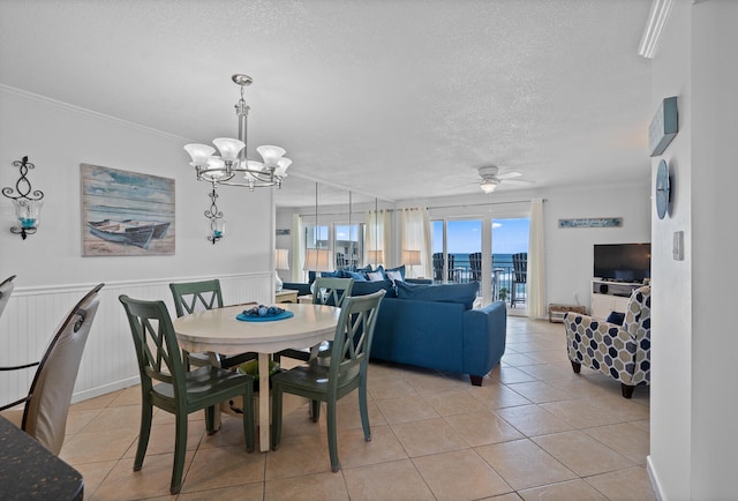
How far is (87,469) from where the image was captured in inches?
77.9

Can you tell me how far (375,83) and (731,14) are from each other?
1.73 m

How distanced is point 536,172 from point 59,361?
5394mm

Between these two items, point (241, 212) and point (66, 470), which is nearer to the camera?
point (66, 470)

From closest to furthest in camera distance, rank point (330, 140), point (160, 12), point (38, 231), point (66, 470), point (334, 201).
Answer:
point (66, 470) < point (160, 12) < point (38, 231) < point (330, 140) < point (334, 201)

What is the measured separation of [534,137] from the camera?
11.6 ft

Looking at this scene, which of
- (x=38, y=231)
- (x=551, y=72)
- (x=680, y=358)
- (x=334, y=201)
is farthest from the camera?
(x=334, y=201)

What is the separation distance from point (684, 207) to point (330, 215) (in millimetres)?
7464

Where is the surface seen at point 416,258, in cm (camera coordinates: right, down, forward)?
(96, 15, 706)

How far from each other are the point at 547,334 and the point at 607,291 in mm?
1284

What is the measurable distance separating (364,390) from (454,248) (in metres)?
5.50

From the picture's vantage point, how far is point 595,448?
7.20 ft

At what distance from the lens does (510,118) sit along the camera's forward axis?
119 inches

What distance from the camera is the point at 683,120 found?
140cm

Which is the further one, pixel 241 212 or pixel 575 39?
pixel 241 212

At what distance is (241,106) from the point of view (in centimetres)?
242

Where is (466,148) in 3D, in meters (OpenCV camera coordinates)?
(1.08, -1.13, 3.91)

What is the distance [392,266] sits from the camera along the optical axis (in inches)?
315

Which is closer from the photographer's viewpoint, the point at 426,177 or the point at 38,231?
the point at 38,231

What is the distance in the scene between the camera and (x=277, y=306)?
267 cm

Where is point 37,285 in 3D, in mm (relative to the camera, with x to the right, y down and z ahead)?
(-2514, 267, 2672)

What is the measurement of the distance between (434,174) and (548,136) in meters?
1.95

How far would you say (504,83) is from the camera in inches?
94.6
